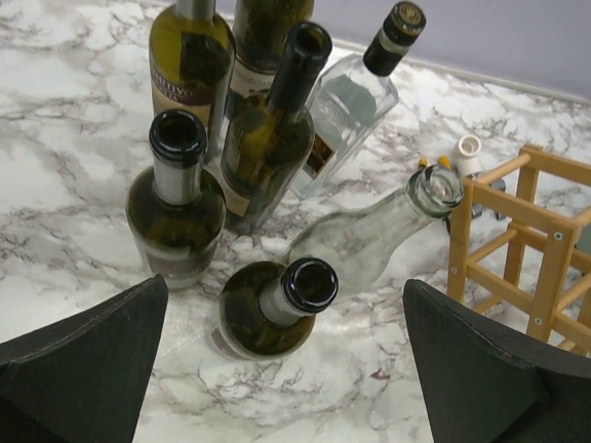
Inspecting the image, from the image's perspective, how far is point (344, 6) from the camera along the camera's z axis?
60.2cm

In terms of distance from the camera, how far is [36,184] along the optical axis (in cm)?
45.7

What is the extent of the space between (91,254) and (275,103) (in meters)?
0.288

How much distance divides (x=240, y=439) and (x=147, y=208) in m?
0.292

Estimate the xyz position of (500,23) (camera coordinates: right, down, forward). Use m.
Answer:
(0.320, -0.310, 0.627)

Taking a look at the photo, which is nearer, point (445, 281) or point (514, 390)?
point (514, 390)

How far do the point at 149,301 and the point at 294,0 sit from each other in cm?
34.4

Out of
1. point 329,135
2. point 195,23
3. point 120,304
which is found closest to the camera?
point 120,304

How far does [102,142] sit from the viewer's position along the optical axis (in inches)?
19.44

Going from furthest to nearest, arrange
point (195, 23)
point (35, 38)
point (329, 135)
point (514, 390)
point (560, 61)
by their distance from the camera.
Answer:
point (560, 61) > point (35, 38) > point (329, 135) > point (195, 23) > point (514, 390)

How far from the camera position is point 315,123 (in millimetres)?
409

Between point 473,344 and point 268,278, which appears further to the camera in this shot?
point 268,278

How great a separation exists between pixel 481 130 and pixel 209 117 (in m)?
0.487

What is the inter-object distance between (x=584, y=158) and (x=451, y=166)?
0.313 meters

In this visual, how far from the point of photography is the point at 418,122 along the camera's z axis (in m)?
0.644

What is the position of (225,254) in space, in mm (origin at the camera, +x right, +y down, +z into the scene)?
(-85, 41, 490)

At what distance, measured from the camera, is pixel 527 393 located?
66 millimetres

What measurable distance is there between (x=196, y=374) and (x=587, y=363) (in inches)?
16.79

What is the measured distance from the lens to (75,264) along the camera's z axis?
1.448 ft

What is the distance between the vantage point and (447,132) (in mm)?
655

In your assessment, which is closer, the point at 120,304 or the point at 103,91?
the point at 120,304

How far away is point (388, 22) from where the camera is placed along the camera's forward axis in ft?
1.003

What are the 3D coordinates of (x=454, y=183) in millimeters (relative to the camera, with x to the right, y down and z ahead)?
(94, -23, 236)
